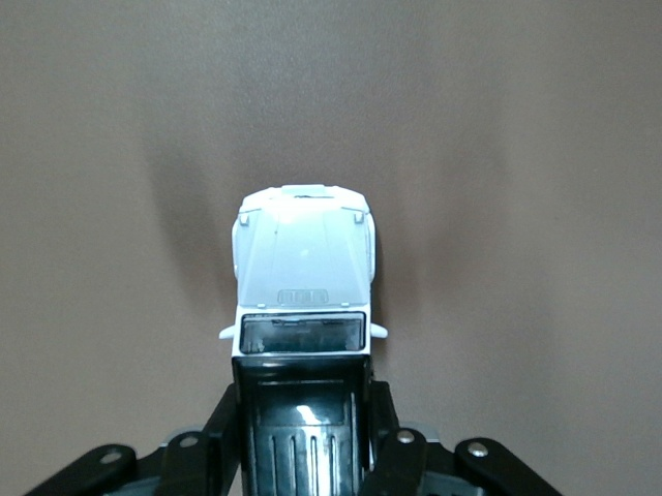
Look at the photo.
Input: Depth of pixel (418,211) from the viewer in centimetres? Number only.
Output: 16.5
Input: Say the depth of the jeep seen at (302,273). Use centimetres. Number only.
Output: 13.5
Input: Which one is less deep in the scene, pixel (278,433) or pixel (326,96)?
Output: pixel (278,433)
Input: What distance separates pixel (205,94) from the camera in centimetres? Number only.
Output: 15.7
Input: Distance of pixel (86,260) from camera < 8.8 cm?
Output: no
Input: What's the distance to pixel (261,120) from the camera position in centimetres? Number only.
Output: 15.9
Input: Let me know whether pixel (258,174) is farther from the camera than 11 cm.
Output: yes
